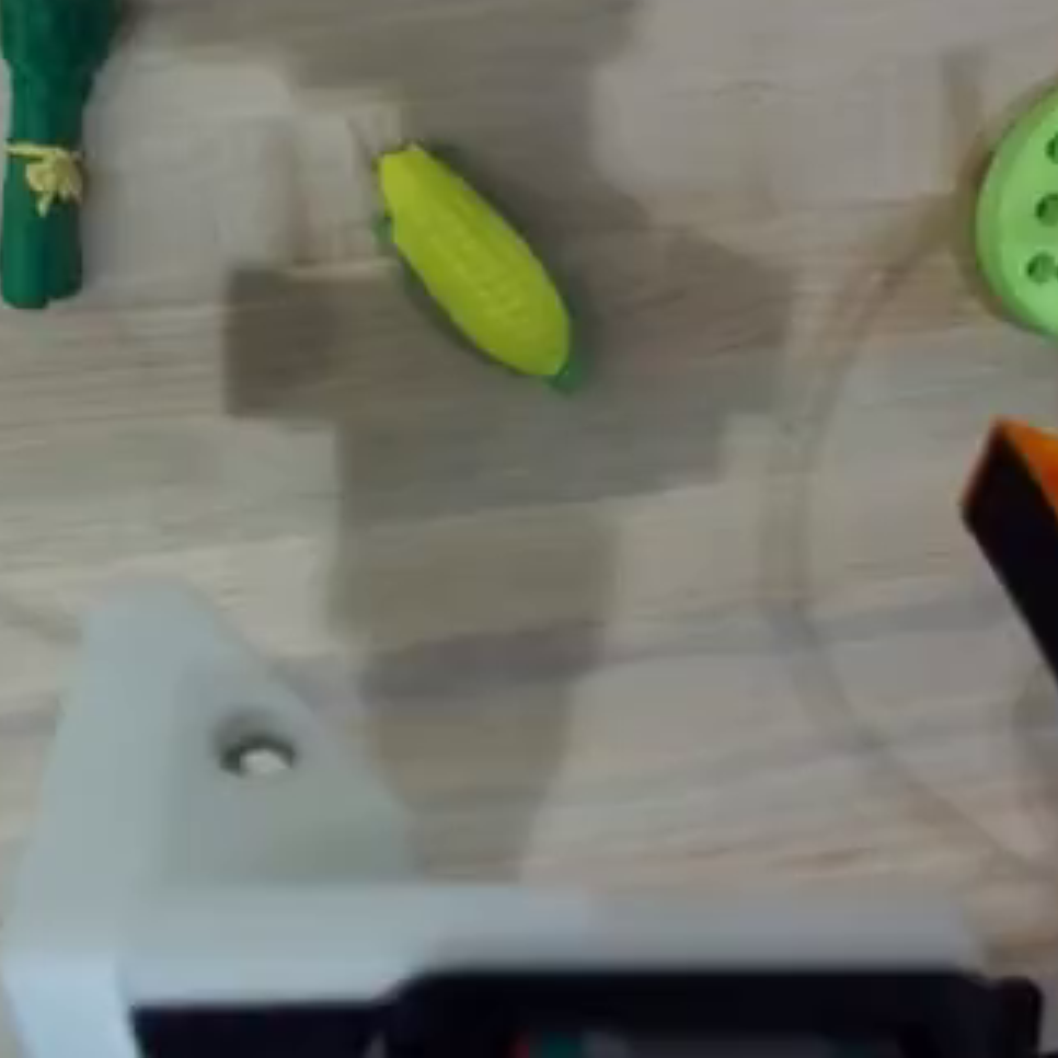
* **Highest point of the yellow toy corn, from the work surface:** 3.7 centimetres
